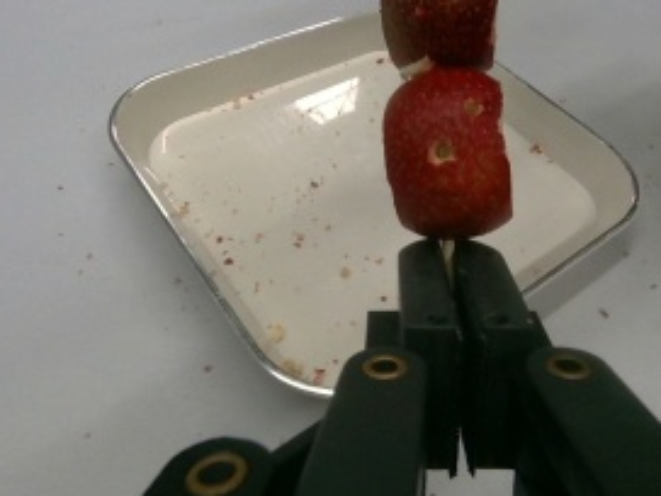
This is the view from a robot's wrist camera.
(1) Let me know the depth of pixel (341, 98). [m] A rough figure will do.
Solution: 0.23
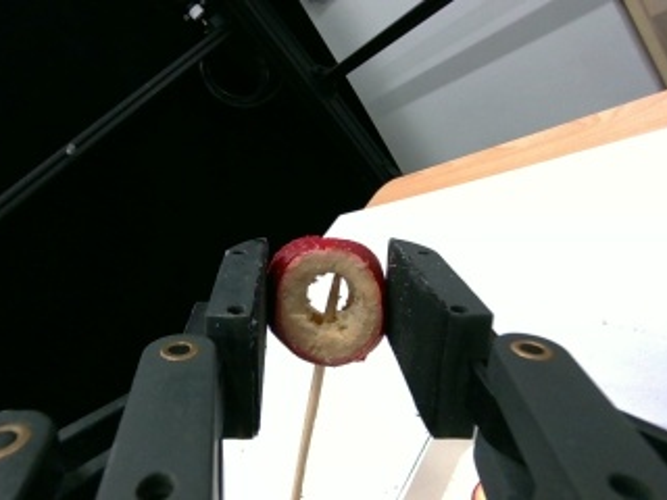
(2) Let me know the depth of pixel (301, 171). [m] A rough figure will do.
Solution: 1.55
